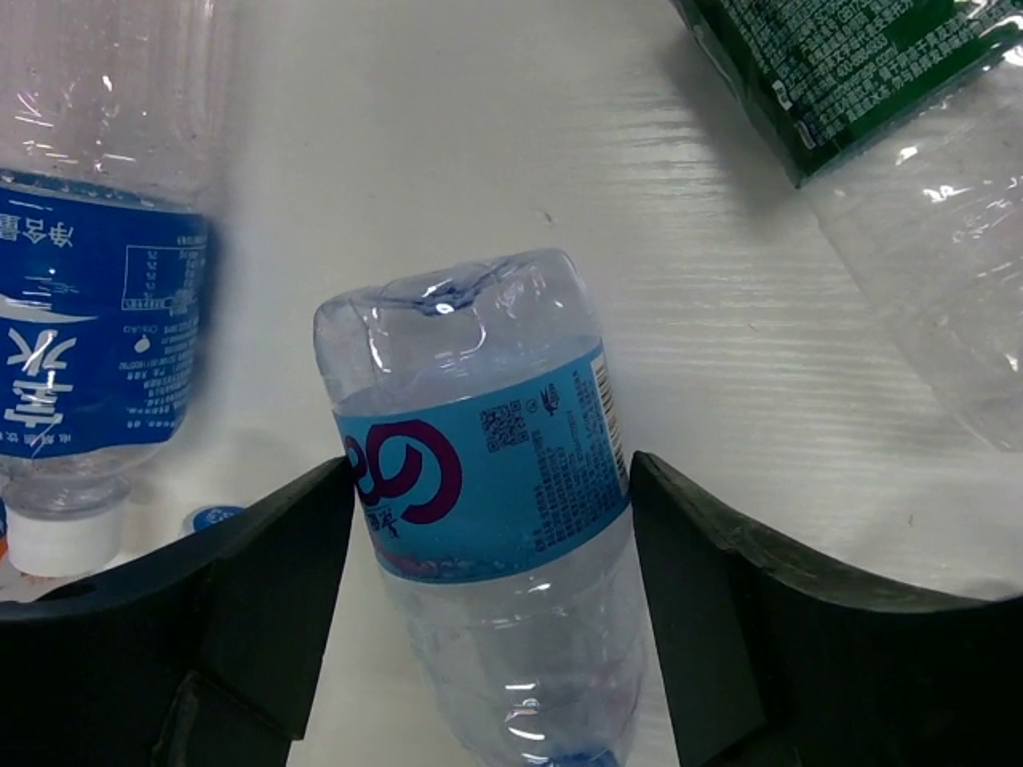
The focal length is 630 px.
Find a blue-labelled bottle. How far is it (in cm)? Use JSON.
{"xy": [464, 371], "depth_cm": 12.1}
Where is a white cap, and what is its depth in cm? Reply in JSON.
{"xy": [66, 547], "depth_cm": 18.5}
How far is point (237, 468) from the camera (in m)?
0.211
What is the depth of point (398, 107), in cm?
18.2
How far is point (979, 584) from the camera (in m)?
0.165
